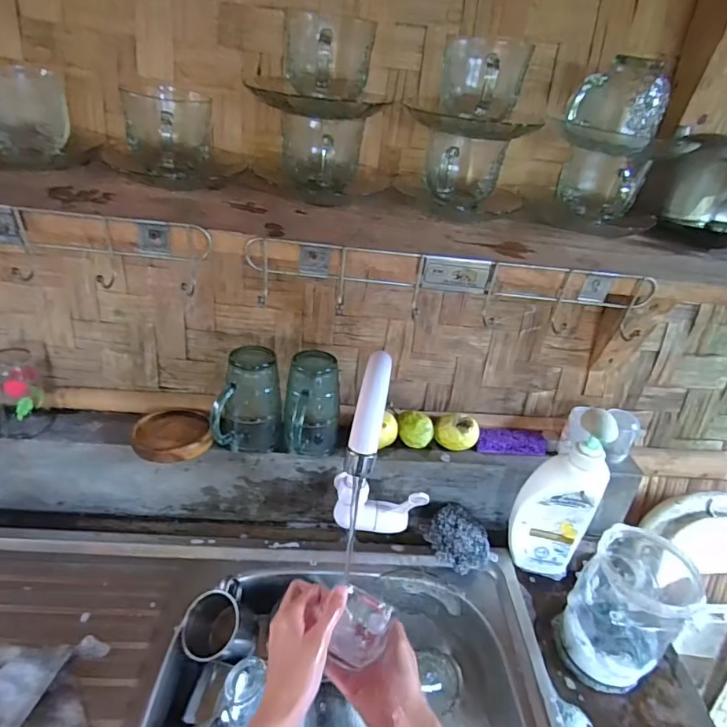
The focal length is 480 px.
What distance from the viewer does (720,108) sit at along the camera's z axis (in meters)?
0.514

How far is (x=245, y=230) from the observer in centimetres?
40.2

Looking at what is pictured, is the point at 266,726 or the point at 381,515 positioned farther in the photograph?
the point at 381,515

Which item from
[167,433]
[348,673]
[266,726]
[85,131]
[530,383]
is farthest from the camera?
[530,383]

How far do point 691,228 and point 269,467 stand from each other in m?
0.571

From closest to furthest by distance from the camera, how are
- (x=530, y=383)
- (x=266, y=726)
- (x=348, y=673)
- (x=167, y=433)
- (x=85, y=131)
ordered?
(x=266, y=726)
(x=348, y=673)
(x=85, y=131)
(x=167, y=433)
(x=530, y=383)

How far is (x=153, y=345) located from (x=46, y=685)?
38.5 cm

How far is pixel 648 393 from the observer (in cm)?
69.8

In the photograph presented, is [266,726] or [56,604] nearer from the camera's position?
[266,726]

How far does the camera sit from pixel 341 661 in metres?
0.486

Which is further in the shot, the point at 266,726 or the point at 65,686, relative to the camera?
the point at 65,686

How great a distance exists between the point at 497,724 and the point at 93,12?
88.5 cm

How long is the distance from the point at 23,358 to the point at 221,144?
0.362 metres

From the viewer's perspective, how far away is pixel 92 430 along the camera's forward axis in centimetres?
63.3

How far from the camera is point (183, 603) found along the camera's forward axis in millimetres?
568

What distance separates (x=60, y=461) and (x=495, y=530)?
0.598 m

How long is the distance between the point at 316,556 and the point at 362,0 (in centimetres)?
64.5

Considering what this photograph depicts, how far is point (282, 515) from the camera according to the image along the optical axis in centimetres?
67.4

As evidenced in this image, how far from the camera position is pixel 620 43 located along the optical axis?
523 mm

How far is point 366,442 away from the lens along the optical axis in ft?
1.163

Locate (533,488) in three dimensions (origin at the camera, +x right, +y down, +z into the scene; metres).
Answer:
(0.211, 0.155, 0.599)

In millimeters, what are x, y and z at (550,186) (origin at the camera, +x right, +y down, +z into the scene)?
(219, -208, 564)

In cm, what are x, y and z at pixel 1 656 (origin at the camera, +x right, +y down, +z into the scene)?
(-36.8, 29.9, 49.1)
